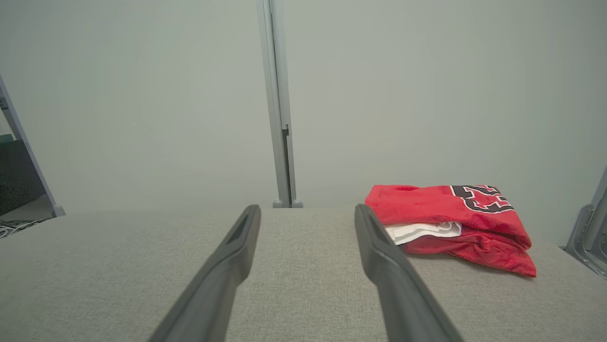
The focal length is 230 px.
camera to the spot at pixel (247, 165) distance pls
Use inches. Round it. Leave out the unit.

32

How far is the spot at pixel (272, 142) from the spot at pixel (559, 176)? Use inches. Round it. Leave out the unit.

35

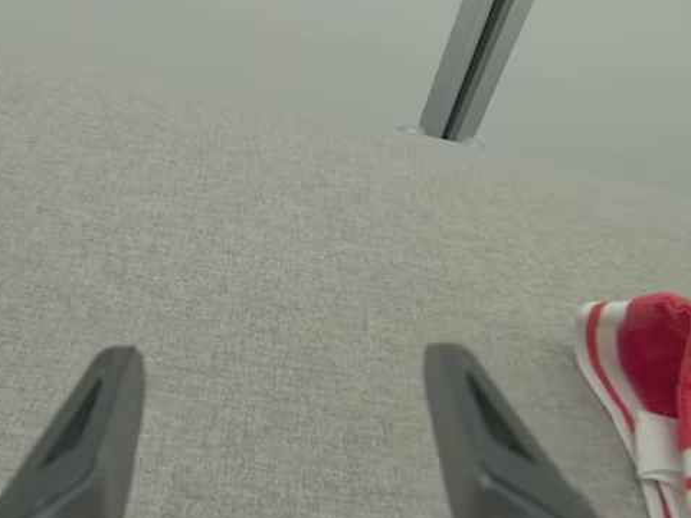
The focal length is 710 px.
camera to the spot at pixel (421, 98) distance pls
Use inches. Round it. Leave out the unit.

30

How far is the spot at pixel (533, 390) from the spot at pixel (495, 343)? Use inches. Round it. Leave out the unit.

1

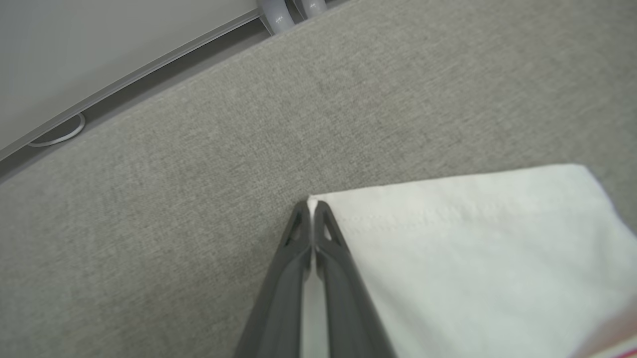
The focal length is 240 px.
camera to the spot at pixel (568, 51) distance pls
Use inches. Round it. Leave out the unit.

4

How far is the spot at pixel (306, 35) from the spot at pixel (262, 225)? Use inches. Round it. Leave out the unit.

4

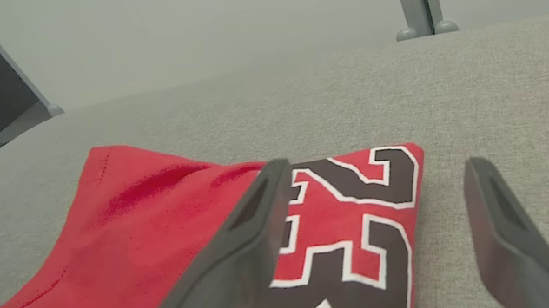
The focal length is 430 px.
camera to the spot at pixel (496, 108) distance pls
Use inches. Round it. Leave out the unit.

9

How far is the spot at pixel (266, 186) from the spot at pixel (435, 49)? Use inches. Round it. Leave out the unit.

12

